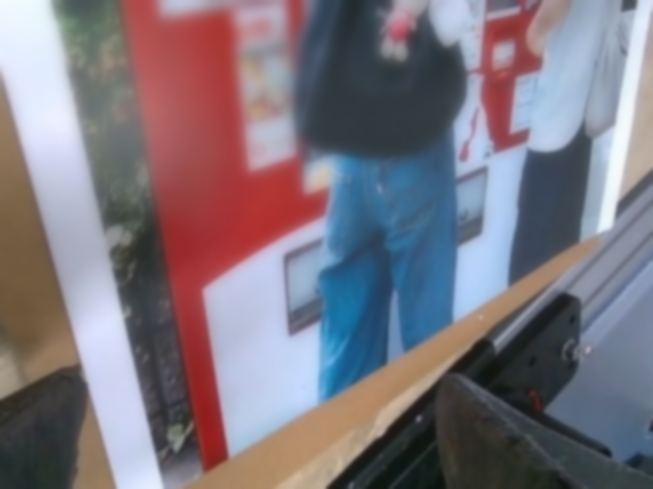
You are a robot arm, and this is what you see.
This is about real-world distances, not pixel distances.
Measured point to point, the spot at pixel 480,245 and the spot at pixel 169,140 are 16.4 centimeters apart.
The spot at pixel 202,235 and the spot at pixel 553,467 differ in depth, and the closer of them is the spot at pixel 553,467.
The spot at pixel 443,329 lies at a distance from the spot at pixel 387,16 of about 14.1 centimeters.
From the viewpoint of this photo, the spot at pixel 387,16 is 20.0 centimeters away.
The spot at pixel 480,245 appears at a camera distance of 28.3 centimeters.
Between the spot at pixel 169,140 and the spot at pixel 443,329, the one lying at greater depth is the spot at pixel 443,329.
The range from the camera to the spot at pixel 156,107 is 15.8 centimeters.
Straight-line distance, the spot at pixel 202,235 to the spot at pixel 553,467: 11.8 centimeters.
